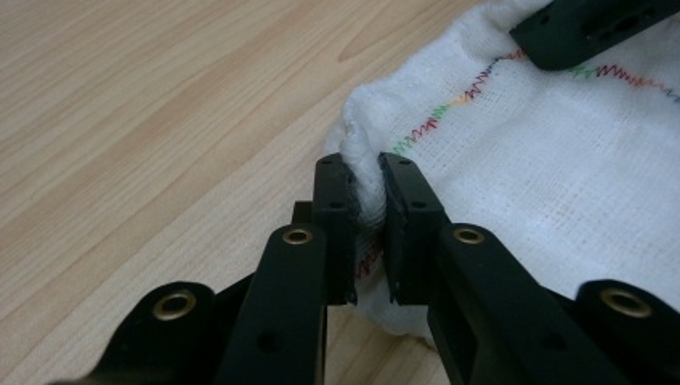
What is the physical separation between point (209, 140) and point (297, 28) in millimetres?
68

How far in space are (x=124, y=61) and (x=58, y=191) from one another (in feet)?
0.219

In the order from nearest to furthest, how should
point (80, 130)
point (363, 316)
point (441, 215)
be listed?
point (441, 215) < point (363, 316) < point (80, 130)

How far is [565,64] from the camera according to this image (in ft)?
0.363

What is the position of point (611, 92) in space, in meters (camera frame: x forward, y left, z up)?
(0.119, -0.093, 0.035)

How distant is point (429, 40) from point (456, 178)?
0.260 ft

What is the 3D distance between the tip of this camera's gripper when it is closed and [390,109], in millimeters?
25

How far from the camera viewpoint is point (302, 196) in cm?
12.4

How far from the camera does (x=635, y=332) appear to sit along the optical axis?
2.07 inches

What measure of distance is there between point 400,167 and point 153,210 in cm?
9.1

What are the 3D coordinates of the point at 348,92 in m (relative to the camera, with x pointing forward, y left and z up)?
(0.142, -0.003, 0.041)

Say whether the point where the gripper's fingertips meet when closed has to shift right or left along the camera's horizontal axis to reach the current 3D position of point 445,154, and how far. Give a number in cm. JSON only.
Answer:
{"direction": "right", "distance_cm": 2.8}

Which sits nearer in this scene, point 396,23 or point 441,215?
point 441,215

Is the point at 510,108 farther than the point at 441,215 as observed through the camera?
Yes

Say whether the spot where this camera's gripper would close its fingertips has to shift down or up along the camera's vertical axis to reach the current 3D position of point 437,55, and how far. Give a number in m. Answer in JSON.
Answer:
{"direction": "up", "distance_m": 0.045}

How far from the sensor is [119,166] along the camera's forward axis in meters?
0.135

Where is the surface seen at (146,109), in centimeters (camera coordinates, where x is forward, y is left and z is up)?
(14.6, 8.2, 3.5)

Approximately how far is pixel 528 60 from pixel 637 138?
4.3 centimetres

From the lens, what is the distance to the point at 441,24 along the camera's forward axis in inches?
6.12

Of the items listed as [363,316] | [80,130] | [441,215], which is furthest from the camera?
[80,130]

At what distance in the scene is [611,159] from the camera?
106mm

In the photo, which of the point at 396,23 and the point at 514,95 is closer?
the point at 514,95

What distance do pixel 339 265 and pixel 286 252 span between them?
0.018m

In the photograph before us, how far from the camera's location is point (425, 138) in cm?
10.9

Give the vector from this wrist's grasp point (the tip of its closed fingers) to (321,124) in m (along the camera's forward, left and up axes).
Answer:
(0.029, 0.012, 0.022)

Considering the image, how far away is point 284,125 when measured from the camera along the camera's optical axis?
0.137 m

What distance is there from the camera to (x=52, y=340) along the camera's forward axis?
108mm
